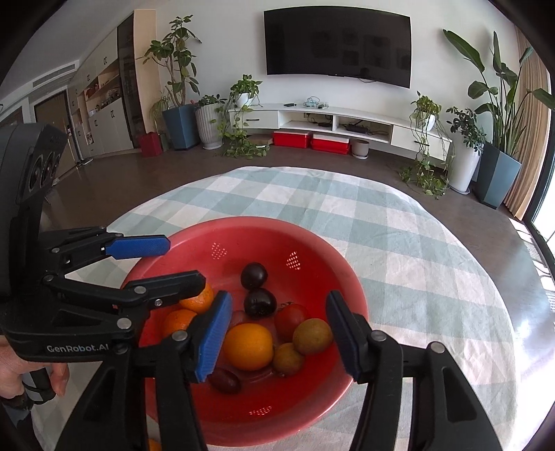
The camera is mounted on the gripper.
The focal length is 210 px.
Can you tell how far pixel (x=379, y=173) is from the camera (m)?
The distance between the camera and pixel (x=379, y=173) comes out to 1.51 meters.
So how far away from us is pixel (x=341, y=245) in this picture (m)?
The depth of pixel (x=341, y=245) is 0.26 meters.
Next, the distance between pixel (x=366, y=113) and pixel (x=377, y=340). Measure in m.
Pixel (x=366, y=113) and pixel (x=377, y=340) are 2.03 meters apart.
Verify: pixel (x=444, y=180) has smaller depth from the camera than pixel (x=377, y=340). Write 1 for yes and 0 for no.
0
